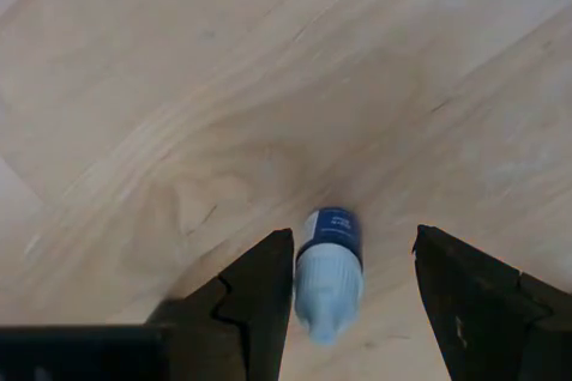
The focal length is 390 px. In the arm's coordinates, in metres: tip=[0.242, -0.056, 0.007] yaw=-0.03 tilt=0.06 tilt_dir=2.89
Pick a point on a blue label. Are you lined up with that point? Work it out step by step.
Blue label: at (336, 227)
Going straight down, the gripper lands at: (351, 236)
Offset right in the image ≈ -0.004 m
Offset up in the image ≈ 0.004 m
Image right, in the arm's axes = (cos(yaw), sin(yaw)) = (cos(-0.03), sin(-0.03)) = (1.000, -0.030)
Image up, in the arm's axes = (-sin(yaw), cos(yaw)) = (0.030, 1.000)
Move = offset right * image right + offset up * image up = -0.004 * (1.000, -0.030) + 0.004 * (0.030, 1.000) = (-0.004, 0.004) m
Target = tip + move = (0.242, -0.056) + (-0.004, 0.004) = (0.238, -0.052) m
Length of the move = sqrt((-0.004)^2 + 0.004^2) = 0.006 m
Lined up (within 0.02 m)? 0.006 < 0.02, so yes
